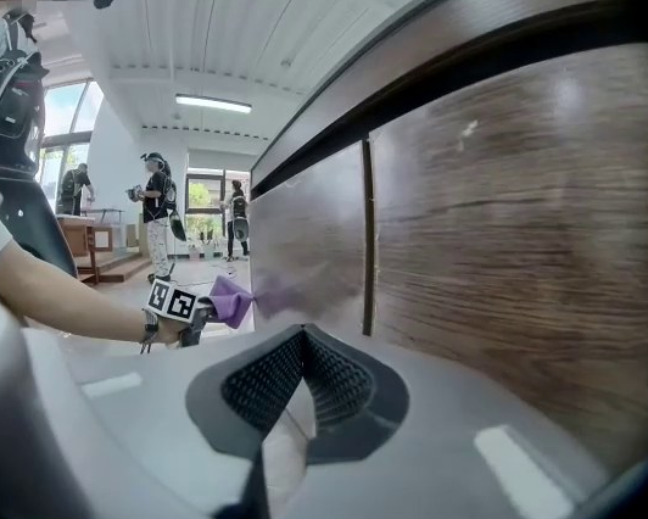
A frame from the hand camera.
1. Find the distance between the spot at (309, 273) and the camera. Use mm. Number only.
216
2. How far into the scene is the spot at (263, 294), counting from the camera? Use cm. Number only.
38.0
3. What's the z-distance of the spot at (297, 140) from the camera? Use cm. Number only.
19.9
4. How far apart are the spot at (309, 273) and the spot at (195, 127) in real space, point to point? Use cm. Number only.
467.1
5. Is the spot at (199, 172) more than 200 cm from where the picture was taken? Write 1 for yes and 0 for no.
1
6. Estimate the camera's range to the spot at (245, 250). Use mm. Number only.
3612
